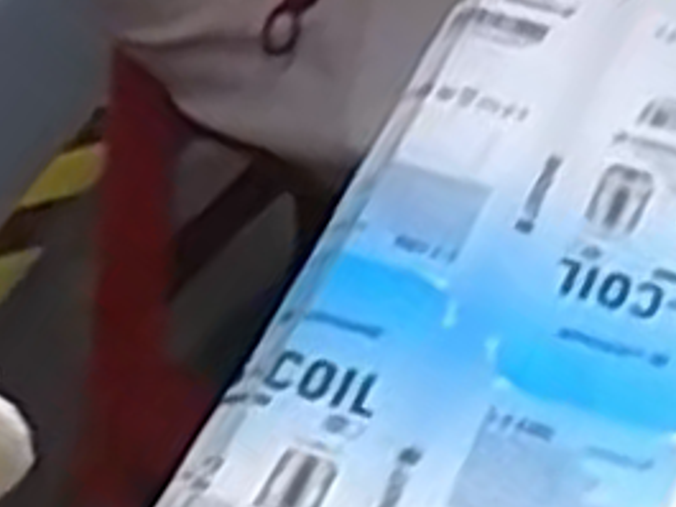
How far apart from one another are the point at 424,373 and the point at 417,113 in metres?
0.088

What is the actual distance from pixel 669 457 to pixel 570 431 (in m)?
0.022

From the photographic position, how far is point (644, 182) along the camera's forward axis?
1.385 ft

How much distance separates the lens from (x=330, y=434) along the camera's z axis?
36.7 centimetres

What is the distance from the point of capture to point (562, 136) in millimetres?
433

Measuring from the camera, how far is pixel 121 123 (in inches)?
41.94

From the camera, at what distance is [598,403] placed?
0.373 metres

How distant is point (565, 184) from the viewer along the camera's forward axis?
0.420 metres

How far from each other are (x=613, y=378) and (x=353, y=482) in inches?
2.48

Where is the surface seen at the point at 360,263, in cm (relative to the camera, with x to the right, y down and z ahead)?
(0.5, 0.2, 40.3)

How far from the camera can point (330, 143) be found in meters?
0.781

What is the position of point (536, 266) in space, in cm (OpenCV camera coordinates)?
(4.6, 0.3, 40.3)

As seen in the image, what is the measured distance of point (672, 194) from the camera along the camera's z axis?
41.9 centimetres

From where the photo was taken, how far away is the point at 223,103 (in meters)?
0.829

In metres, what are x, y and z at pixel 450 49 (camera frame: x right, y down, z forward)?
(0.029, -0.053, 0.459)

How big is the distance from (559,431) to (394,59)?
41.2 centimetres

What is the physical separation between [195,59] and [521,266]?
45.4cm
